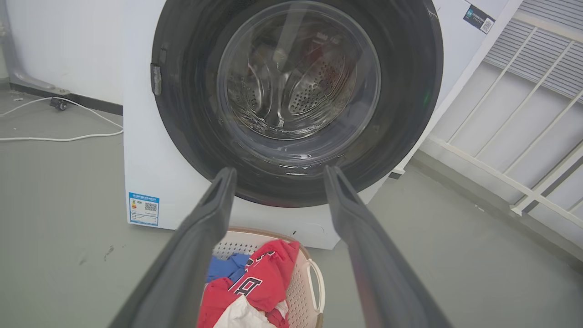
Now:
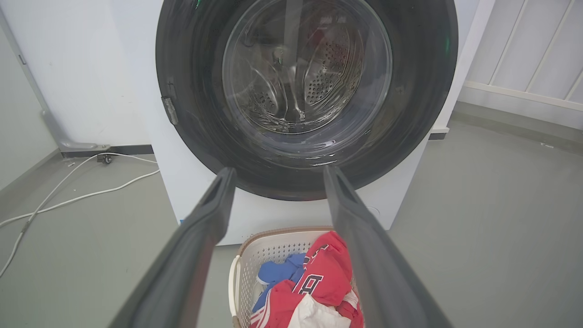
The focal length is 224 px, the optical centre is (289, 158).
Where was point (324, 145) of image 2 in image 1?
[299, 157]
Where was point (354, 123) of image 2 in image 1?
[329, 144]
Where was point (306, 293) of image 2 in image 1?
[241, 294]
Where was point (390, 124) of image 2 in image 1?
[360, 155]
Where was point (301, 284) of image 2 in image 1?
[239, 285]
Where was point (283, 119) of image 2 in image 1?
[263, 120]
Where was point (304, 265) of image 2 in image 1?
[246, 266]
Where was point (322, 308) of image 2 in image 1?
[253, 312]
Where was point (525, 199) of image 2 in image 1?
[452, 250]
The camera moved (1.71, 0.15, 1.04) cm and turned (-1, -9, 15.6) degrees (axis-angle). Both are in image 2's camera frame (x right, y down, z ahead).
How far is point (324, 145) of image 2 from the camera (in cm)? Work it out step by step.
Match in image 1: (299, 157)
Lens distortion: small
Without the rotation = (299, 157) rotated by (1, 9, -15.6) degrees = (333, 146)
Disparity in x = 333 − 324 = 9 px, too small to triangulate
Depth ≈ 50.0 cm
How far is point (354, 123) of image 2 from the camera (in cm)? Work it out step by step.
Match in image 1: (329, 144)
Lens distortion: small
Without the rotation = (329, 144) rotated by (1, 9, -15.6) degrees = (360, 124)
Disparity in x = 360 − 354 = 6 px, too small to triangulate
Depth ≈ 48.0 cm
